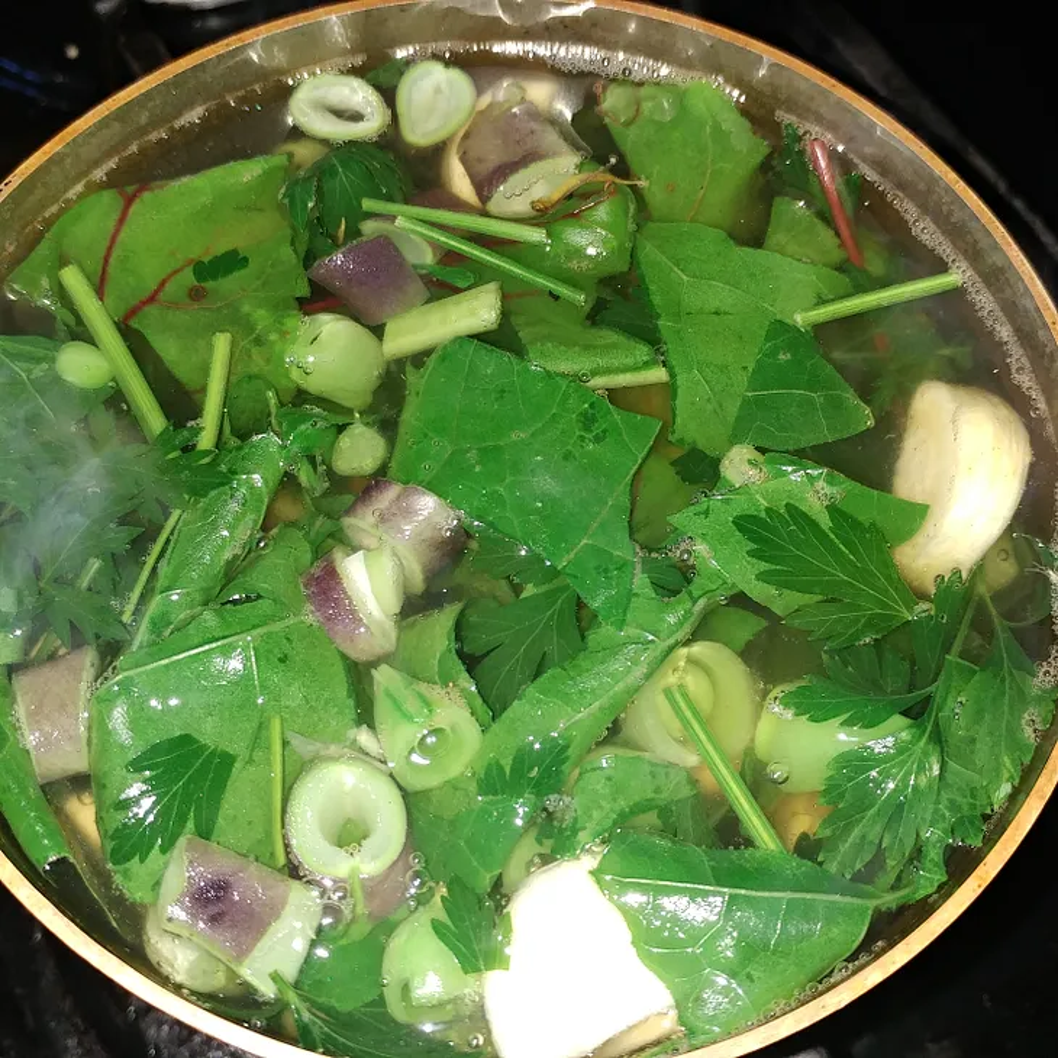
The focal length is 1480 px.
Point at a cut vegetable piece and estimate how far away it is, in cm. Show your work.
Pixel: (958, 478)
Edges: (931, 594), (974, 389)
Apparent size = sqrt((974 - 931)^2 + (594 - 389)^2) = 209 px
Actual size ≈ 3.4 cm
Depth = focal length * actual size / apparent size = 1480 * 3.4 / 209 = 24.1 cm
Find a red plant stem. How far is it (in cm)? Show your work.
Pixel: (834, 199)
Edges: (813, 139), (858, 267)
Apparent size = sqrt((858 - 813)^2 + (267 - 139)^2) = 136 px
Actual size ≈ 2.4 cm
Depth = focal length * actual size / apparent size = 1480 * 2.4 / 136 = 26.1 cm
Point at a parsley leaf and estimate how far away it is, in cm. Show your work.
Pixel: (831, 573)
Edges: (745, 515), (903, 622)
Apparent size = sqrt((903 - 745)^2 + (622 - 515)^2) = 191 px
Actual size ≈ 3.0 cm
Depth = focal length * actual size / apparent size = 1480 * 3.0 / 191 = 23.2 cm
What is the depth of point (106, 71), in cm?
30.0
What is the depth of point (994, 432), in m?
0.241
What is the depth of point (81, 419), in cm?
24.1
